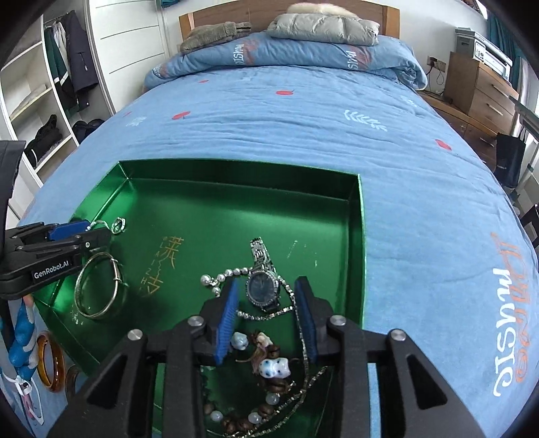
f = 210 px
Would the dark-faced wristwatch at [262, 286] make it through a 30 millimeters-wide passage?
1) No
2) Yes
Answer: 2
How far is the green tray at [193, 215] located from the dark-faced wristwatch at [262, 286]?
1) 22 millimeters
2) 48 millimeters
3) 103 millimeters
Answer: 3
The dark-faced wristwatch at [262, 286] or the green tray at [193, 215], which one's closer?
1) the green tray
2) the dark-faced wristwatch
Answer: 2
